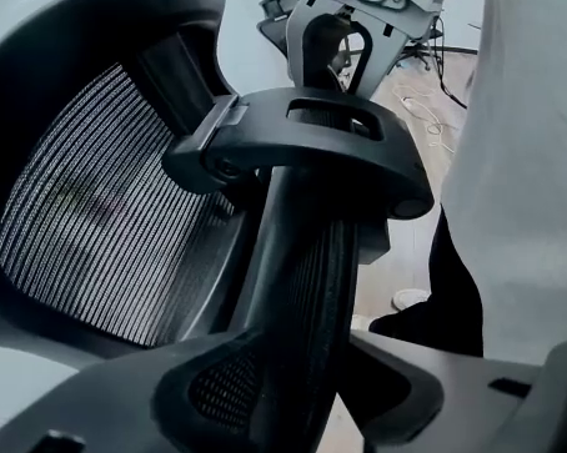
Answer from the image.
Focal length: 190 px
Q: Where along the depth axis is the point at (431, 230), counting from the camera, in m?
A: 0.773 m
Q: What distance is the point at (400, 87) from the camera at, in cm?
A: 144.4 cm
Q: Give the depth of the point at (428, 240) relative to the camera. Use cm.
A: 75.6 cm
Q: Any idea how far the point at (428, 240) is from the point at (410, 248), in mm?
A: 110 mm
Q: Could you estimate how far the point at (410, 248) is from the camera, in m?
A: 0.773 m
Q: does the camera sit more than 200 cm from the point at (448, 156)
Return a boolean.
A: false
